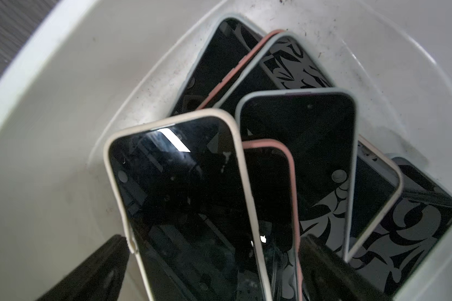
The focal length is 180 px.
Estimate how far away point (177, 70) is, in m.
0.14
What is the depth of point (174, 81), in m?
0.14
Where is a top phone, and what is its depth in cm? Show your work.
Location: (236, 36)
Opposite edges: (178, 97), (248, 21)
Span in pixels = √((248 − 178)² + (97 − 21)²) = 103 px
Real span ≈ 7.1 cm
Distance = focal length × real span / span in pixels = 180 × 7.1 / 103 = 12.4 cm
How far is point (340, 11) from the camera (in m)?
0.14
